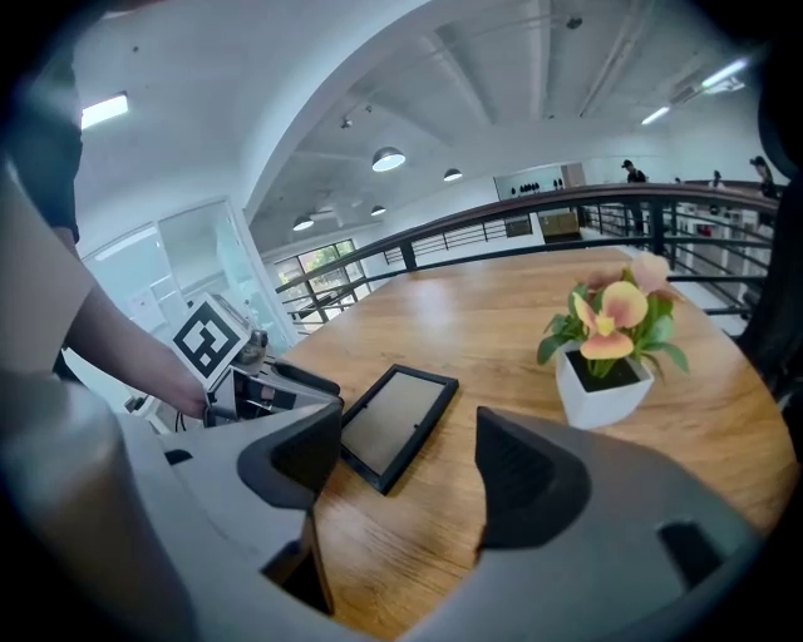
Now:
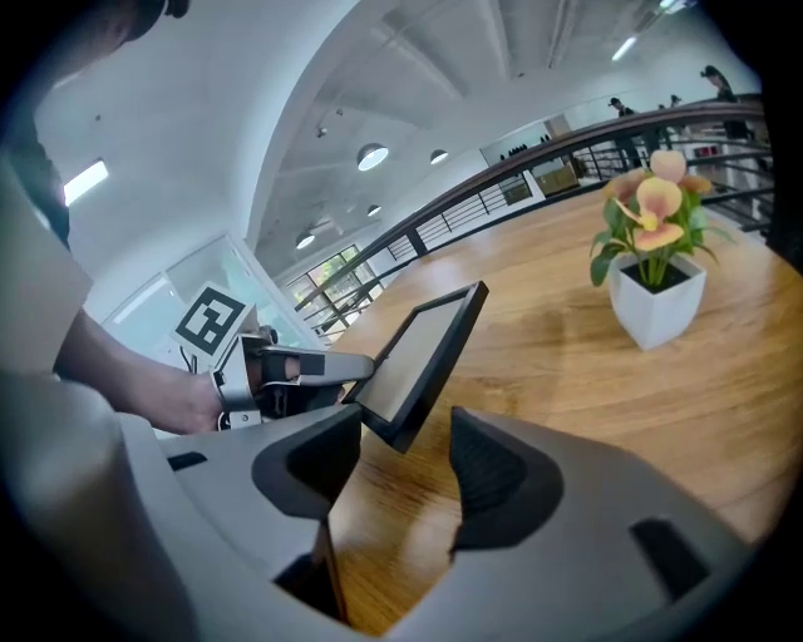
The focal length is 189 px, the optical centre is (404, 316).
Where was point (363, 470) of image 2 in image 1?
hidden
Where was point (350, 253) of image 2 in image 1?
[345, 248]
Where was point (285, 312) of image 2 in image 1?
[265, 291]
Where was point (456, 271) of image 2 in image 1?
[437, 298]
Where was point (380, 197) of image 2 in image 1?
[388, 200]
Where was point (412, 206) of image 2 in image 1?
[416, 217]
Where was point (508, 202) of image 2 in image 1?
[508, 234]
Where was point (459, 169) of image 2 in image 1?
[469, 193]
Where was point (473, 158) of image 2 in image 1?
[485, 185]
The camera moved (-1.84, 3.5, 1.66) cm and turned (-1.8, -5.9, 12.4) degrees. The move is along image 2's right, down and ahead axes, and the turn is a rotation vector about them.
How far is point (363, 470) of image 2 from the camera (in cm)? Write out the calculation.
In image 1: hidden, so can't triangulate
Depth ≈ 17.1 cm
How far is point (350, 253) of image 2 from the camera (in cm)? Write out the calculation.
In image 1: (345, 248)
Lens distortion: small
Corrected for the turn = (345, 248) rotated by (1.8, 5.9, -12.4) degrees = (352, 255)
Parallax in x = 352 - 350 = 2 px, too small to triangulate
Depth ≈ 571.5 cm
